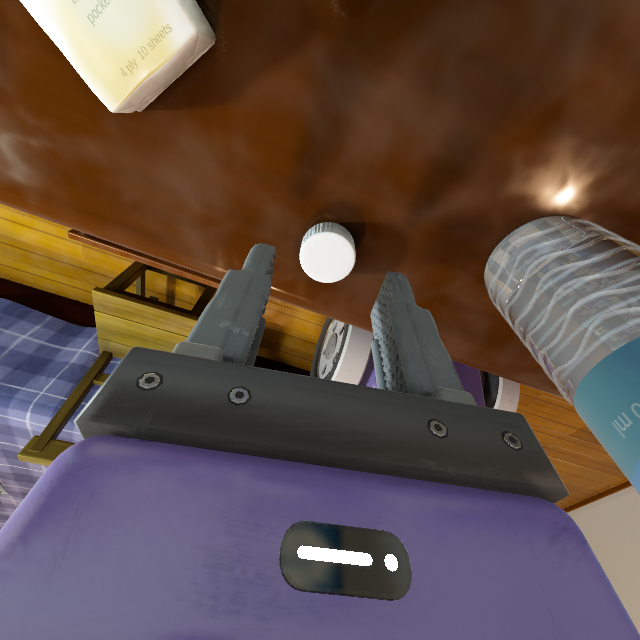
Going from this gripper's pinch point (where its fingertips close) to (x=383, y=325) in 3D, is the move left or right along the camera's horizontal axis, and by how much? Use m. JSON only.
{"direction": "right", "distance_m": 0.025}

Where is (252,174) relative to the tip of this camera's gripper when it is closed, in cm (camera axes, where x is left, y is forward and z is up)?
(4.0, 1.0, 6.0)

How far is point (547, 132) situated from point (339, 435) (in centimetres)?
17.9

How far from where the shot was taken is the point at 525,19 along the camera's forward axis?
122 millimetres

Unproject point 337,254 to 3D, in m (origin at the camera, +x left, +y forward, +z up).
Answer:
(-0.010, 0.171, 0.038)

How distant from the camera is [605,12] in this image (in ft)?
0.394

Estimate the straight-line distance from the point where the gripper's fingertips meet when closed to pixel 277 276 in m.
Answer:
0.058

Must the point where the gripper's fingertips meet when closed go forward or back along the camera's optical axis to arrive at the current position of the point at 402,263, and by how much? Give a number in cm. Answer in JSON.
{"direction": "forward", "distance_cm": 3.8}

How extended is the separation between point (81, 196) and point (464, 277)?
0.239 metres

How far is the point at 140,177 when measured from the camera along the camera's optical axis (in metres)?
0.165

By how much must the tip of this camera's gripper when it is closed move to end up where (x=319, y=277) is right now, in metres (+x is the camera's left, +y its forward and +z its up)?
(0.004, 0.028, 0.007)

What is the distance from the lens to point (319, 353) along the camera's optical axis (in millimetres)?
1002

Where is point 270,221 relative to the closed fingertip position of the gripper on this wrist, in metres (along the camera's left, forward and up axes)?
(0.033, 0.025, 0.040)

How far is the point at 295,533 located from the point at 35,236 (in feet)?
4.134

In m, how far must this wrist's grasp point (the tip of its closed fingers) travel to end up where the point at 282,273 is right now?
0.055

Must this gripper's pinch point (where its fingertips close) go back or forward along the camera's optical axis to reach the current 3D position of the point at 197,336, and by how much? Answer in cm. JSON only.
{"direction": "back", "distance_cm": 6.8}

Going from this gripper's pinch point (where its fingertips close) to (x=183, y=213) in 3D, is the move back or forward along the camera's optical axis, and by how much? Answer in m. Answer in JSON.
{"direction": "forward", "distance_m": 0.024}

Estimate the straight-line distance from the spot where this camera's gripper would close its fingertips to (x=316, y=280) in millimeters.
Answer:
31

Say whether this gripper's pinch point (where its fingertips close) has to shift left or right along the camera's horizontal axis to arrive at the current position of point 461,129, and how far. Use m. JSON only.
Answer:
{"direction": "right", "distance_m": 0.066}

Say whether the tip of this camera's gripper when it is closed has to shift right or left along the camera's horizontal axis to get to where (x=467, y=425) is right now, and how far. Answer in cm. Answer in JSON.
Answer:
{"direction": "right", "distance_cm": 3.0}
